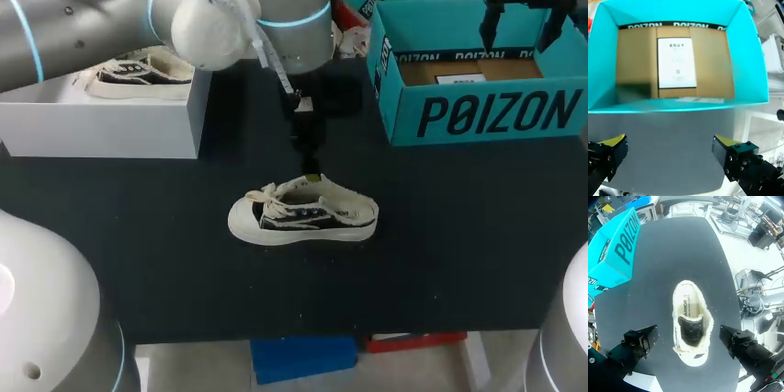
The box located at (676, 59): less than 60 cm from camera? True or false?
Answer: True
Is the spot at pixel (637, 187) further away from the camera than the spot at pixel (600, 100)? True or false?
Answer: True
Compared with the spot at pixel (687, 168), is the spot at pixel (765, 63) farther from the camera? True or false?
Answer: False
